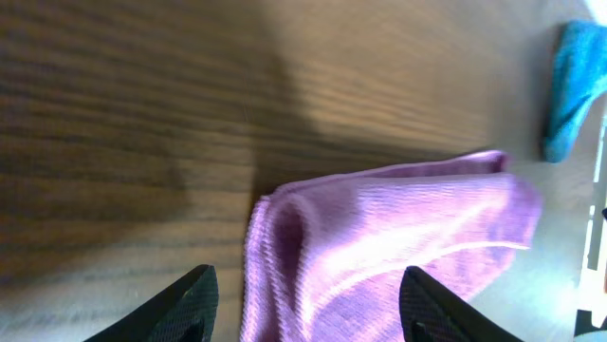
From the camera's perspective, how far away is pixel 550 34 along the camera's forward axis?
1.285 feet

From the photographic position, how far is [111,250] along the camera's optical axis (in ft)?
0.34

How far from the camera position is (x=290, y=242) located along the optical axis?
0.14 meters

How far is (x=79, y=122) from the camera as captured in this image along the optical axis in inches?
3.69

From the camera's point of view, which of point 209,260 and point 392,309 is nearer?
point 209,260

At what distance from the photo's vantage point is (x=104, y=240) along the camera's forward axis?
10.1cm

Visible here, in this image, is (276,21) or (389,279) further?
(389,279)

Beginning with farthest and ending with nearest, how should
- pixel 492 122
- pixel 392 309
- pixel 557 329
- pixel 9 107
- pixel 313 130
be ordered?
pixel 557 329
pixel 492 122
pixel 392 309
pixel 313 130
pixel 9 107

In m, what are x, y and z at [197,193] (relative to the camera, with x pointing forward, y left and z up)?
(0.120, 0.042, -0.008)

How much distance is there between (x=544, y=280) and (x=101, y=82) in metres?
0.65

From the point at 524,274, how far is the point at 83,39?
532 mm

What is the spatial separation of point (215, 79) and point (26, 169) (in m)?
0.07

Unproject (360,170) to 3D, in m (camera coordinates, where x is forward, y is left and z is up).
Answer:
(0.180, -0.032, 0.001)

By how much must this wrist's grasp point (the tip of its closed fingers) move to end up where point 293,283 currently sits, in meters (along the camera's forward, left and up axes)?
(0.041, 0.004, -0.016)

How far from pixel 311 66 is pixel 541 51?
1.231ft

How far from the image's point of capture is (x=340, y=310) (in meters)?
0.16

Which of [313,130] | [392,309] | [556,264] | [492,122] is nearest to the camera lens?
[313,130]

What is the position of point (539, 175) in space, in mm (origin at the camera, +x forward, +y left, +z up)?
(419, -321, -5)

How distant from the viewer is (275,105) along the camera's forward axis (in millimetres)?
138

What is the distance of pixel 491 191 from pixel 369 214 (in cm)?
16.1

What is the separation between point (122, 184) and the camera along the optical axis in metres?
0.10

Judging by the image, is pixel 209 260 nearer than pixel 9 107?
No

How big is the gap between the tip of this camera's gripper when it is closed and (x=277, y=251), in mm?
42

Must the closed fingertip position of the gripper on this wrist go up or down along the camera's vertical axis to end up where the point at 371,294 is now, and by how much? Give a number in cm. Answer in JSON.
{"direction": "down", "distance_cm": 3.8}

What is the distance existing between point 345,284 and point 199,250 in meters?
0.08

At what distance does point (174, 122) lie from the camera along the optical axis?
11.1cm

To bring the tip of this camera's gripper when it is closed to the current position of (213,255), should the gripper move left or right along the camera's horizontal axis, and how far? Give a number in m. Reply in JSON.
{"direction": "left", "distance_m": 0.037}
